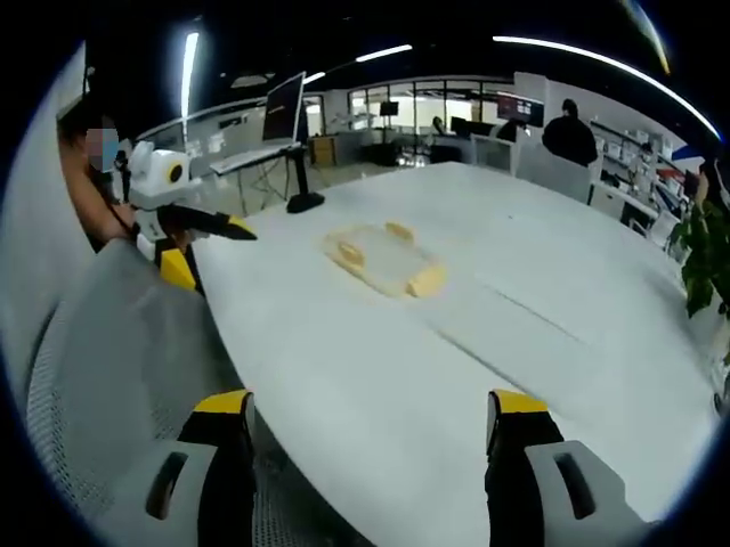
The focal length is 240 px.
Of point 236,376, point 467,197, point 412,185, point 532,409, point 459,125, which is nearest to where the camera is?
point 532,409

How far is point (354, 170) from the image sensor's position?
4.199 m

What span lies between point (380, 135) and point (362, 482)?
221.98 inches

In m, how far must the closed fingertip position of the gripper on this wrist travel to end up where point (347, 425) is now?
0.076

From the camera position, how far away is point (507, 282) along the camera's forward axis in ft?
0.974

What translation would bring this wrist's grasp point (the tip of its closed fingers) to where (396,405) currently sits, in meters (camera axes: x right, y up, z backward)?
(0.011, -0.047, -0.051)

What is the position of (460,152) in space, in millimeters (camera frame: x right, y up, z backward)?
(1459, 2060, -3280)

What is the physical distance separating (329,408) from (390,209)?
17.15 inches

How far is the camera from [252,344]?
234 mm

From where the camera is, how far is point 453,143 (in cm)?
333.5

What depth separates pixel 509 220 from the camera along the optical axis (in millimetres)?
470

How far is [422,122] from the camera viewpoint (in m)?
4.358

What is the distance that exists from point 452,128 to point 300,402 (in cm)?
476.1

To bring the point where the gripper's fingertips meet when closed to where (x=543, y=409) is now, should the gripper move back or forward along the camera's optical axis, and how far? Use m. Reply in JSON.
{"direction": "back", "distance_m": 0.059}

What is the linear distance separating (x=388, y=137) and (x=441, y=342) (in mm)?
5421

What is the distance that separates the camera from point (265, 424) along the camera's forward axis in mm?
167

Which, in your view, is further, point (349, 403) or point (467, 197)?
point (467, 197)

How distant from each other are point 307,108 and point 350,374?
6205 millimetres

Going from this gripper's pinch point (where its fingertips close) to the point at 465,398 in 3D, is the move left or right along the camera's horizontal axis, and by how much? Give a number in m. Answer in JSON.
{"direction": "right", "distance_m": 0.071}

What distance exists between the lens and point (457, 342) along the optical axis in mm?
227

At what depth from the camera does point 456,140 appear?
327.8 centimetres

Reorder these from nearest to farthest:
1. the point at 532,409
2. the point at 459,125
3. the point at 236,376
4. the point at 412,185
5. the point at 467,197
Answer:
the point at 532,409 → the point at 236,376 → the point at 467,197 → the point at 412,185 → the point at 459,125

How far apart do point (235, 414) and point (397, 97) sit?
19.917 ft

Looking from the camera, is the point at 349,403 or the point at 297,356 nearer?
the point at 349,403

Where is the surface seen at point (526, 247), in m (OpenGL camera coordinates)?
(0.285, 0.060, -0.369)

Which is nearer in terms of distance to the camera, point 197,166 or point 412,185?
point 412,185

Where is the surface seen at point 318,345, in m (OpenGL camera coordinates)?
(-0.050, -0.065, -0.233)
